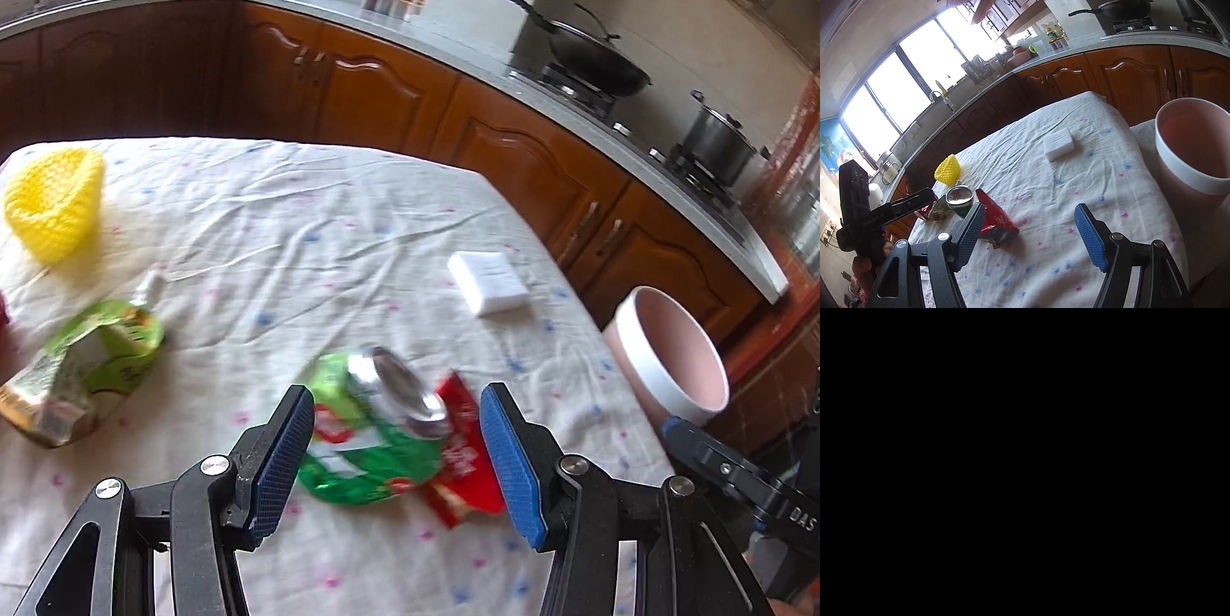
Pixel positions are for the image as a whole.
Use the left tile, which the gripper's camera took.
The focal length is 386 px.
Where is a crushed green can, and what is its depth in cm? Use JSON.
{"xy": [370, 434], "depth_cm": 16.9}
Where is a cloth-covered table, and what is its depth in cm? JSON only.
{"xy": [288, 232], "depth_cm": 32.7}
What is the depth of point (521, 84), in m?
0.746
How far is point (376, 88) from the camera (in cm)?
91.7
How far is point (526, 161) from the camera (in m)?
0.804
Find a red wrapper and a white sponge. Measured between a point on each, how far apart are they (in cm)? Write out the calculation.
Red wrapper: pixel (464, 454), depth ≈ 18.5 cm
White sponge: pixel (490, 282), depth ≈ 33.5 cm
Difference across the image ≈ 10.5 cm
Depth difference = 33.5 - 18.5 = 15.0 cm
Straight-line distance = √(difference across the image² + depth difference²) = √(10.5² + 15.0²) = 18.3 cm
